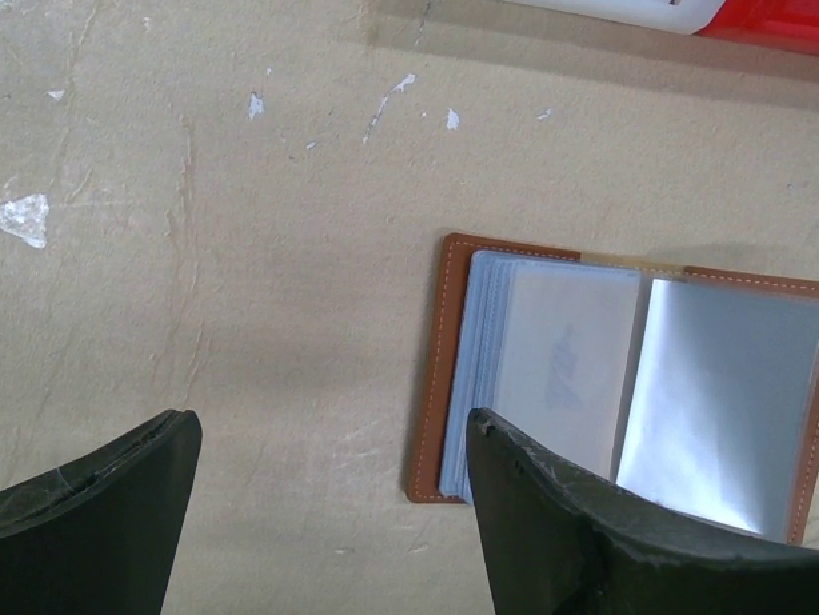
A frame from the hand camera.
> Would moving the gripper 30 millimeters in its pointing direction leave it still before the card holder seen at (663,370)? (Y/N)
Y
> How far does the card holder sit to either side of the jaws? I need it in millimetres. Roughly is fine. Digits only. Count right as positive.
126
